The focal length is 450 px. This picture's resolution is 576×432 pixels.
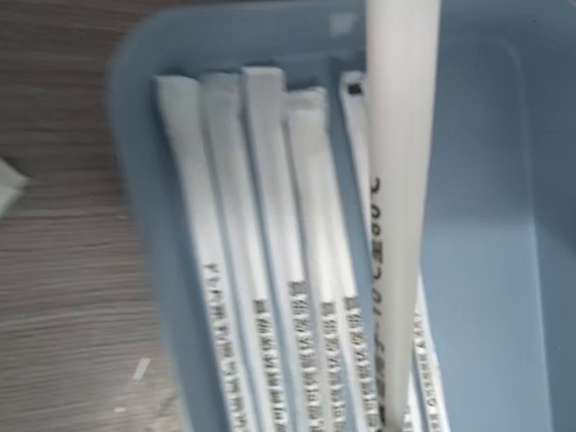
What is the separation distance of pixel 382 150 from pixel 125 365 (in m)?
0.160

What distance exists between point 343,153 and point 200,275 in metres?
0.074

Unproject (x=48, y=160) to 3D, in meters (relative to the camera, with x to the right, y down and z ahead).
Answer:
(-0.082, -0.018, 0.180)

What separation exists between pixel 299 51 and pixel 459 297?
13.0 cm

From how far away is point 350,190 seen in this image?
19.3cm

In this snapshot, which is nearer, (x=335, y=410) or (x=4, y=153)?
(x=4, y=153)

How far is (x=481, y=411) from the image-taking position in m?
0.218

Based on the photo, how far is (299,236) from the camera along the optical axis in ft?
0.622

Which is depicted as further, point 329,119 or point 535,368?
point 535,368

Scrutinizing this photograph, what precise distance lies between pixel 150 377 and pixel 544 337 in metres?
0.194

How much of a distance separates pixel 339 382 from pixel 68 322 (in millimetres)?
108

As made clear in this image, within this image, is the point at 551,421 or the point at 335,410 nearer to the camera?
the point at 335,410

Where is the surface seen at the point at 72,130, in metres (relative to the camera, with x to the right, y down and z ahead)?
(-0.074, -0.029, 0.180)

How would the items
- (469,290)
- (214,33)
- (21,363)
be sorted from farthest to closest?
(469,290) → (21,363) → (214,33)

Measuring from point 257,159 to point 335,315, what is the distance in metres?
0.070

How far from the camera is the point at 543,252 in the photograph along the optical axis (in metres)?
0.211

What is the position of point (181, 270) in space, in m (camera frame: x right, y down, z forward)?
(-0.037, 0.019, 0.179)

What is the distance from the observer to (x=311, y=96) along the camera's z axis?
18.4cm

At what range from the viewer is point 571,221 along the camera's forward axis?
7.62 inches

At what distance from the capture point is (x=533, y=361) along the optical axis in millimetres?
222

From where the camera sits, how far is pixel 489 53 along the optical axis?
200 mm

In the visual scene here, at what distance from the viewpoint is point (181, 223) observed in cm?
18.0

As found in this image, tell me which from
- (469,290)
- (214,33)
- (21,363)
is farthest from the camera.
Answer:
(469,290)
